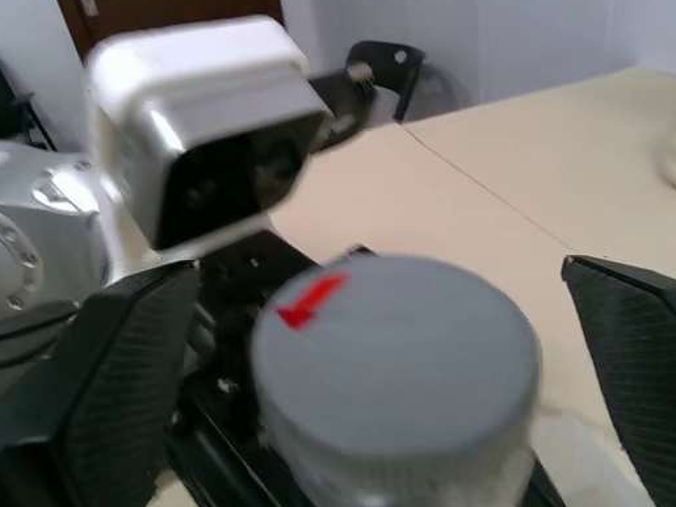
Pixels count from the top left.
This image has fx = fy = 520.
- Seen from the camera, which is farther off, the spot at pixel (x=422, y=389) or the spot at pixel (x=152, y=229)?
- The spot at pixel (x=152, y=229), it's more distant.
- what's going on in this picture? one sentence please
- a robot gripper's dark ridged fingers are on either side of a container with a round grey top, with another robot arm and a pale table behind it.
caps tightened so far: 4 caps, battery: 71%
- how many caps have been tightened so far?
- 4 caps
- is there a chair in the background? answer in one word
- yes
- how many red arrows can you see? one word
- one
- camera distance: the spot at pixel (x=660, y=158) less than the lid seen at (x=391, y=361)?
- No.
